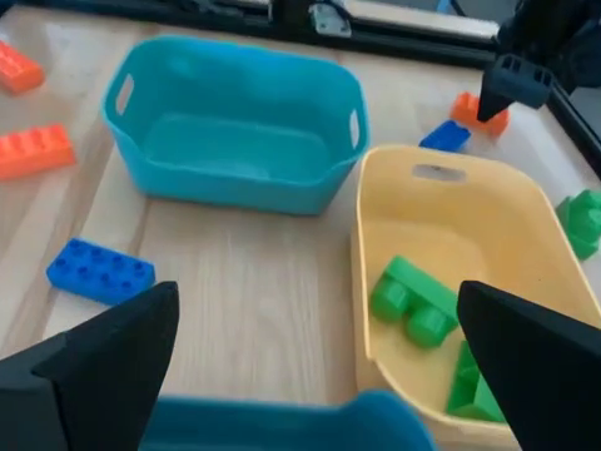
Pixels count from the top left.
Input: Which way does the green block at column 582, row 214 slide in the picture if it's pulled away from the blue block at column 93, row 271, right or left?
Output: right
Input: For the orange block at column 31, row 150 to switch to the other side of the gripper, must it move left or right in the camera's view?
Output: right
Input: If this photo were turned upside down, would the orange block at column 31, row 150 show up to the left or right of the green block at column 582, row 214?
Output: right
